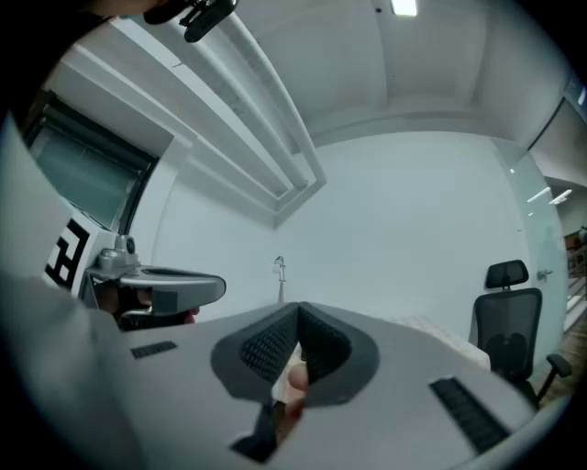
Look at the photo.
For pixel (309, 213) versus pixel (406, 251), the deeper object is pixel (309, 213).
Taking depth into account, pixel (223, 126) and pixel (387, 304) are 1606 mm apart.
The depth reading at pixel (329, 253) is 1031 mm.
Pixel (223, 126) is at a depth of 715 mm.
